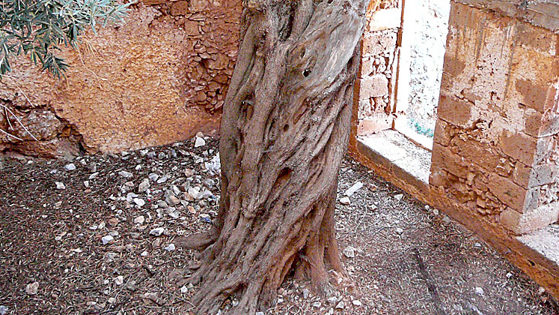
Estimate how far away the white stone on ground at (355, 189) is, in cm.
538.3
